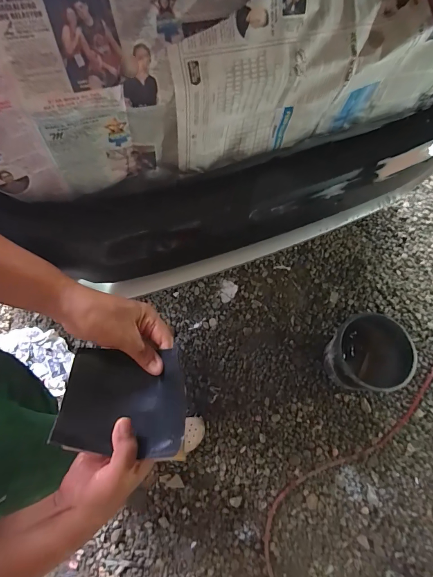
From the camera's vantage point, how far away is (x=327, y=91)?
49.7 cm

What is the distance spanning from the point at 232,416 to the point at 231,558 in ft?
1.414

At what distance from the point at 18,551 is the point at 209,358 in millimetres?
996

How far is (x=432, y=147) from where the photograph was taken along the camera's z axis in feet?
2.303

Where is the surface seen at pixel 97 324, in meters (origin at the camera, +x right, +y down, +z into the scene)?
(-0.127, 0.039, 0.340)

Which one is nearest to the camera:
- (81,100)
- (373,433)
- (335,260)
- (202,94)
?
(81,100)

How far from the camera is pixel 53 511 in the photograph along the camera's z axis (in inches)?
12.75

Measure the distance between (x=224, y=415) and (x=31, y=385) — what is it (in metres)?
0.686

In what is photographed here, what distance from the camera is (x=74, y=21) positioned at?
348mm

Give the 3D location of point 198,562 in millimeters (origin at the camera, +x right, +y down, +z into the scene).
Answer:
(-58, 895, 1038)

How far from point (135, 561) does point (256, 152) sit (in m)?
1.268

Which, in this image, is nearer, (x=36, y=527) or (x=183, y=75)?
(x=36, y=527)

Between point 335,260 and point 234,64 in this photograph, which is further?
point 335,260

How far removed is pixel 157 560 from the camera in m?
1.034

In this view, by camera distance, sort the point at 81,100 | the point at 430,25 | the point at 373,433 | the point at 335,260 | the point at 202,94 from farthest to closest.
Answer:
the point at 335,260 → the point at 373,433 → the point at 430,25 → the point at 202,94 → the point at 81,100

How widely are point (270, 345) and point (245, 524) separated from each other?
623mm

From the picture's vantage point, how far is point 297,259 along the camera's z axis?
4.762 ft

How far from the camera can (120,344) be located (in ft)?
1.144

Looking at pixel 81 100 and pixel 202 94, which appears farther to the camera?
pixel 202 94

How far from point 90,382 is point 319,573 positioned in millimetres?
1157

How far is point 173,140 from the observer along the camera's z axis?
1.595ft

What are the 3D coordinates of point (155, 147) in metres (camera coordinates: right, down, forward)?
(-0.094, -0.217, 0.491)

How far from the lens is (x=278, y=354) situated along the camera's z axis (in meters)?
1.291
